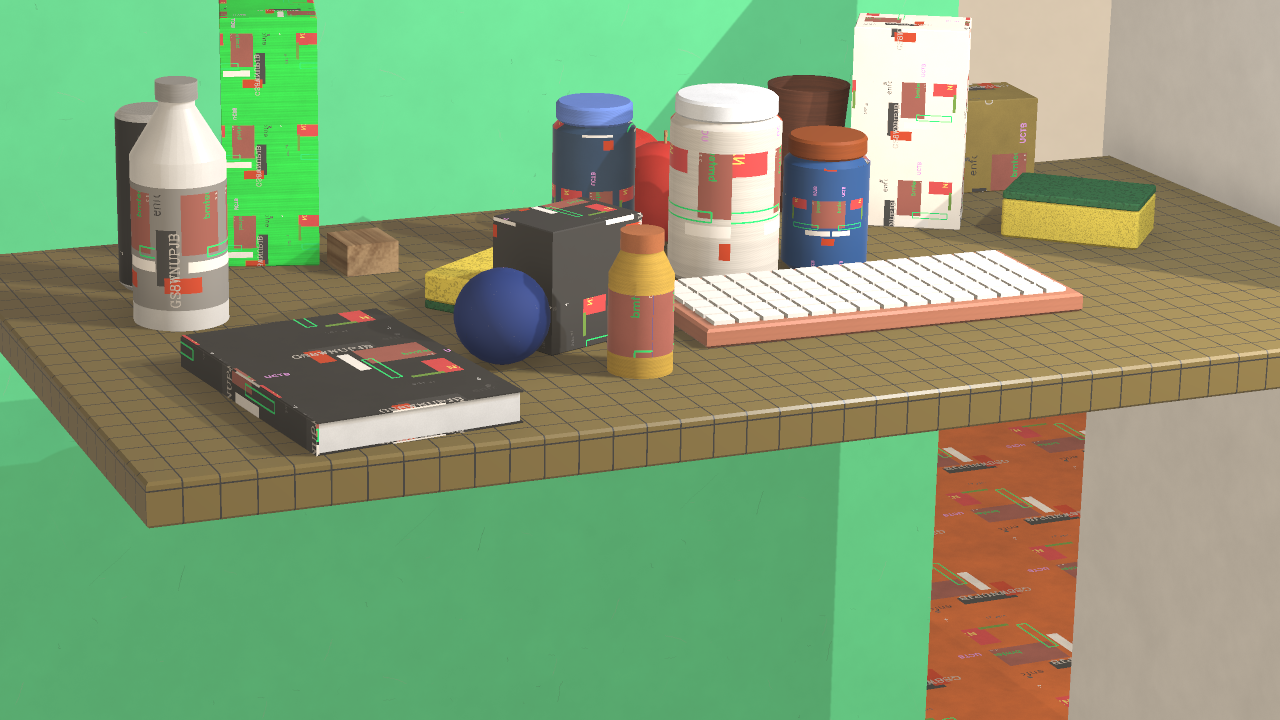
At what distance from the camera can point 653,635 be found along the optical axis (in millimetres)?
3210

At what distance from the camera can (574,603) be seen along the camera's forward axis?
124.58 inches

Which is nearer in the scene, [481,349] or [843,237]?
[481,349]

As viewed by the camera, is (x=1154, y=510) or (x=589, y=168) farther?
(x=1154, y=510)

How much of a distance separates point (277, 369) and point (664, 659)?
1133mm

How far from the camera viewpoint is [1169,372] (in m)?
2.290

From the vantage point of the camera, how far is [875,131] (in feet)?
8.574

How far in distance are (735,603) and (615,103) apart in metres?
0.876

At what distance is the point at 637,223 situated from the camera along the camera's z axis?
2306 mm

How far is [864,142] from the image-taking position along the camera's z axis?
97.35 inches

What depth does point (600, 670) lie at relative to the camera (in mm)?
3197

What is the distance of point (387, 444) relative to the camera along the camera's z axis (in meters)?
2.083

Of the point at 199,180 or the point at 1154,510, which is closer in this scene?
the point at 199,180

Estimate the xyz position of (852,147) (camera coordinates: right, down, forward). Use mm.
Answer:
(160, -160, 2462)

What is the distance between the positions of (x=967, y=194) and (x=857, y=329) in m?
0.437

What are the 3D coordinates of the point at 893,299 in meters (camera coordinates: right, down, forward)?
(0.184, -0.044, 2.367)

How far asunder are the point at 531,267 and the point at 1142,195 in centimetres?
57.8
